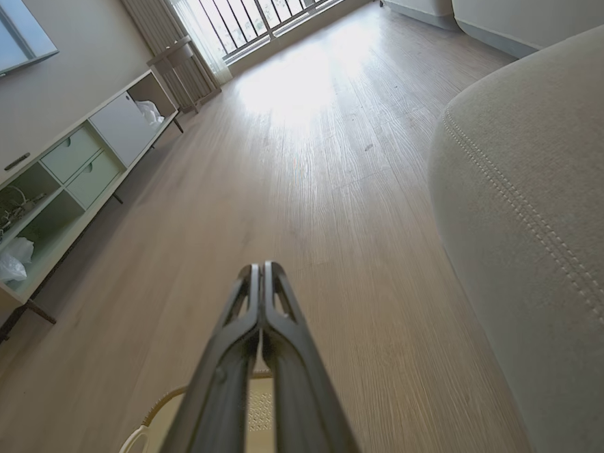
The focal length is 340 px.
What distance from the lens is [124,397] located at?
0.741 meters

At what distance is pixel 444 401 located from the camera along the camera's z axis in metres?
0.499

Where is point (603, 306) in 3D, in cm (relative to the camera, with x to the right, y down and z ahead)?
(17.5, 4.6, 21.2)

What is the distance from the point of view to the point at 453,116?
0.400m

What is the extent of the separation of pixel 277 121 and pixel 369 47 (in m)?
0.690

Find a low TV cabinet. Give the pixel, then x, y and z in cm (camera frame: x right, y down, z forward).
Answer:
[48, 184], at (-104.6, -17.1, 126.3)

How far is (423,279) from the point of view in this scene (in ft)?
2.153

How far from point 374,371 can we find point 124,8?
129.74 inches

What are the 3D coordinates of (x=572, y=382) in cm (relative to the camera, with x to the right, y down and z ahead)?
(18.5, 10.7, 25.0)

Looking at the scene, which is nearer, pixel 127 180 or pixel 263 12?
pixel 127 180

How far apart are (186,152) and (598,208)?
1.997 m

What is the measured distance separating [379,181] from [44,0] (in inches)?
92.88

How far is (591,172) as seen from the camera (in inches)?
9.83

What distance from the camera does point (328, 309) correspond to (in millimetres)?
688

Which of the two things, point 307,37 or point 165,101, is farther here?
point 307,37

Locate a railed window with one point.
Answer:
(259, 7)

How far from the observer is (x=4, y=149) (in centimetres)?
135.7

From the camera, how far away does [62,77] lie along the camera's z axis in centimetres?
178.0

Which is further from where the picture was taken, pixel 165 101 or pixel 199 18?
pixel 199 18
